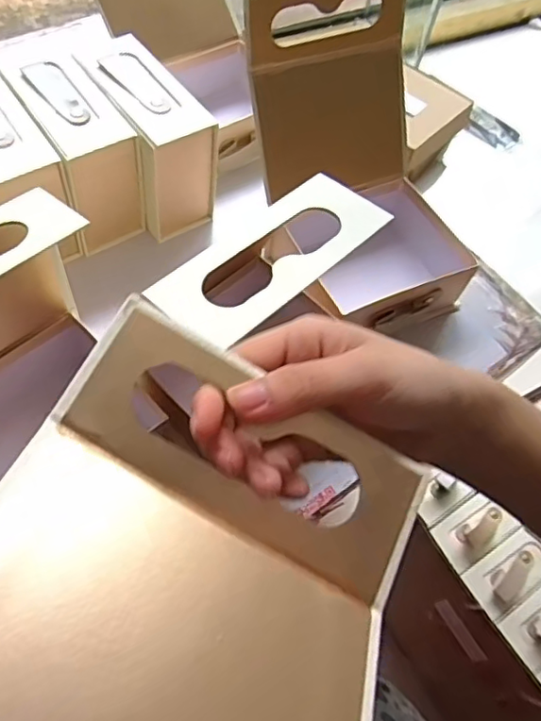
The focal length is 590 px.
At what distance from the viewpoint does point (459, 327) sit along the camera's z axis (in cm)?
51.8

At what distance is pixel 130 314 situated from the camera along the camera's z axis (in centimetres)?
22.7

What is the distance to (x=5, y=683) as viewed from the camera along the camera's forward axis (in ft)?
0.545

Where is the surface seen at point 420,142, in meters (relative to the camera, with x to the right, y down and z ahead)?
(0.410, -0.604, 1.595)

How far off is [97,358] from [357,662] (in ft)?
0.452

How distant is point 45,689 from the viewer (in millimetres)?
171

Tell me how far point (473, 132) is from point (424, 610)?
143.9cm

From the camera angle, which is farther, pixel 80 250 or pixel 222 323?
pixel 80 250

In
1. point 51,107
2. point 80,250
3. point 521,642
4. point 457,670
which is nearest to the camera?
point 51,107

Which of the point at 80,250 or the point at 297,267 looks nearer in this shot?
the point at 297,267

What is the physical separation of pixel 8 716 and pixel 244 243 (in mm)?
231

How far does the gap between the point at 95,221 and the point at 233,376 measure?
0.313m

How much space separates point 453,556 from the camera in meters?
0.782

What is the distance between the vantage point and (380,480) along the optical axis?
24.2 cm

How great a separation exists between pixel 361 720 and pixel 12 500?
0.128 meters

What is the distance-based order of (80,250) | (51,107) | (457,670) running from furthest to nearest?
(457,670) > (80,250) > (51,107)

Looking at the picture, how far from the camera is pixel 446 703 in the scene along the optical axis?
39.09 inches

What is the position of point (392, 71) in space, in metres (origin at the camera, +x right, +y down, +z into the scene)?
(0.098, -0.236, 0.463)

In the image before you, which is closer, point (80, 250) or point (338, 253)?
point (338, 253)

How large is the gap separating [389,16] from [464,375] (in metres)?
0.325

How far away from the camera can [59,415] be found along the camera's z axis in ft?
0.701

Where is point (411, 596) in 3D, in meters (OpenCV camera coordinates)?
(0.192, 0.321, 0.881)

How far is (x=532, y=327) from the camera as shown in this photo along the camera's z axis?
51.8 cm
